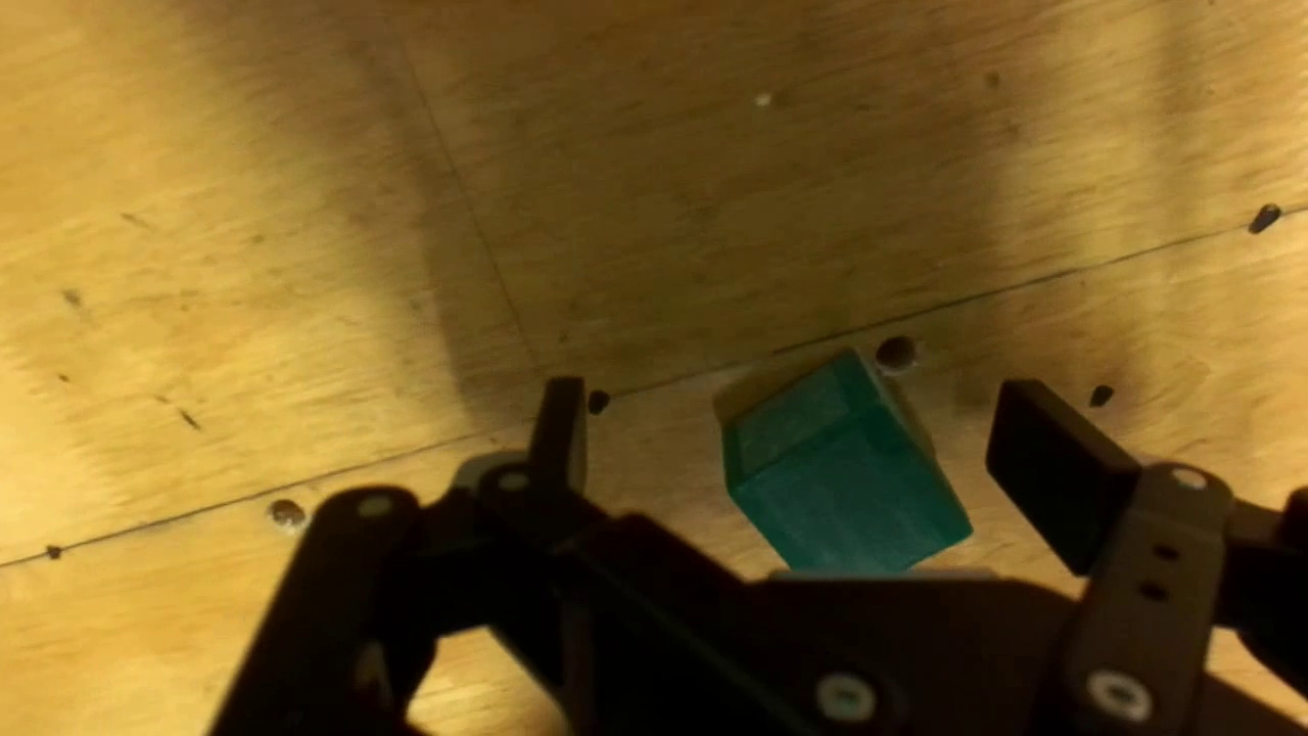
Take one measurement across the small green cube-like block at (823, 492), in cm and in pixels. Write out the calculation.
Real size ≈ 3.5 cm
Endpoints: (761, 530), (919, 436)
Size in pixels = √((919 - 761)² + (530 - 436)²) = 184 px
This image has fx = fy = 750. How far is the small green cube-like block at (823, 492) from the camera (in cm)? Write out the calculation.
Distance = focal length · real size / size in pixels = 750 · 3.5 / 184 = 14.3 cm
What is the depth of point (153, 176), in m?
0.15
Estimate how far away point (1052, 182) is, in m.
0.15
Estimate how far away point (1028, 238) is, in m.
0.15
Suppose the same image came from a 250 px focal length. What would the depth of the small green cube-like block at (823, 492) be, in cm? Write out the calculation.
Distance = focal length · real size / size in pixels = 250 · 3.5 / 184 = 4.8 cm
